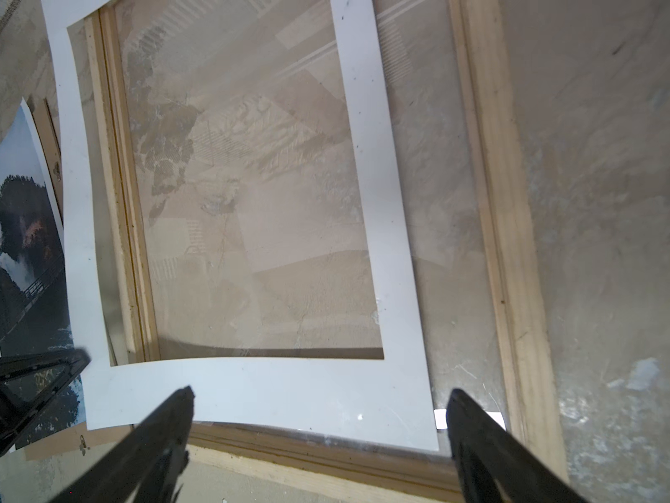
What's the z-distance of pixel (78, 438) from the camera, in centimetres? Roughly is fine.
35 centimetres
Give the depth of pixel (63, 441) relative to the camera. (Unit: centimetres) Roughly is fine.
37 centimetres
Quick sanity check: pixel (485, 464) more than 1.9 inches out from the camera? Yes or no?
yes
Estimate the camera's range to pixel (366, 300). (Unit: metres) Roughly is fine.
0.19 metres
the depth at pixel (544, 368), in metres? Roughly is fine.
0.14 metres
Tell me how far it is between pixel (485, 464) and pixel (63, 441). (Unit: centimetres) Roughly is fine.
54 centimetres
